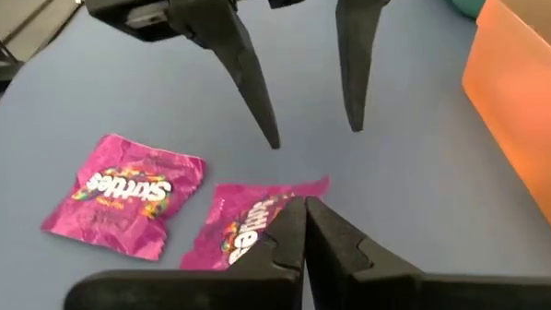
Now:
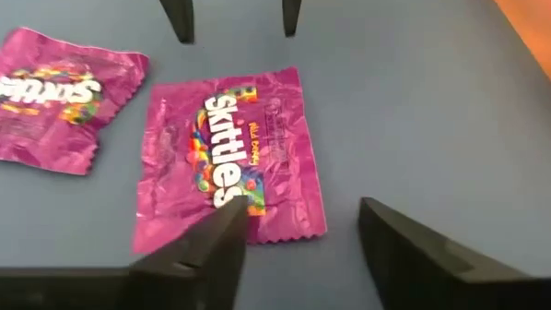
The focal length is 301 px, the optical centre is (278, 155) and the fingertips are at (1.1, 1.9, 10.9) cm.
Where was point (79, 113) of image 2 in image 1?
[155, 209]
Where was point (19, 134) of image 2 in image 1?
[110, 224]
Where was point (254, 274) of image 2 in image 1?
out of view
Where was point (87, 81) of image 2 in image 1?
[161, 182]
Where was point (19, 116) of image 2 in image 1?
[110, 209]
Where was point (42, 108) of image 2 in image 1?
[127, 203]
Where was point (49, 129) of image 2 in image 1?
[132, 221]
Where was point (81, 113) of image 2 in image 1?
[156, 209]
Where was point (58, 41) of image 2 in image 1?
[138, 145]
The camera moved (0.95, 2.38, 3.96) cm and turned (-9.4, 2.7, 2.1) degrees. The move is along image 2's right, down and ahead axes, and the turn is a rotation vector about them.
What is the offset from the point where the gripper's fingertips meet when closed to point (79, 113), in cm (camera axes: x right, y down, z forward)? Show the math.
Match in image 1: (155, 209)
Lens distortion: small
Corrected for the turn = (155, 209) rotated by (9.4, -2.7, -2.1) degrees = (142, 164)
Shift in x = 142 - 79 = 63 px
Pixels from centre = 142 - 278 = -136 px
Depth = (focal length * move right - pixels from centre * move ahead) / shift = (301 * 0.95 - (-136) * 3.96) / 63 = (285.95 - (-538.56)) / 63 = 824.51 / 63 = 13.1 cm
Right of the camera = (x - centre x) * depth / focal length = (79 - 278) * 13.1 / 301 = -8.7 cm
Down from the camera = (y - centre y) * depth / focal length = (113 - 155) * 13.1 / 301 = -1.8 cm
Offset = (right, down, depth) - fingertips = (-8.7, -1.8, 13.1) - (1.1, 1.9, 10.9) = (-9.8, -3.7, 2.2) cm
Is that point where the fingertips would close? no
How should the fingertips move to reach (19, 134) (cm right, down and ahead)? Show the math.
Match in image 1: (110, 224)
Lens distortion: small
Corrected for the turn = (110, 224) rotated by (9.4, -2.7, -2.1) degrees = (97, 181)
Shift in x = 97 - 19 = 78 px
Pixels from centre = 97 - 278 = -181 px
Depth = (focal length * move right - pixels from centre * move ahead) / shift = (301 * 0.95 - (-181) * 3.96) / 78 = (285.95 - (-716.76)) / 78 = 1002.71 / 78 = 12.9 cm
Right of the camera = (x - centre x) * depth / focal length = (19 - 278) * 12.9 / 301 = -11.1 cm
Down from the camera = (y - centre y) * depth / focal length = (134 - 155) * 12.9 / 301 = -0.9 cm
Offset = (right, down, depth) - fingertips = (-11.1, -0.9, 12.9) - (1.1, 1.9, 10.9) = (-12.2, -2.8, 2.0) cm
Is that point where the fingertips would close? no
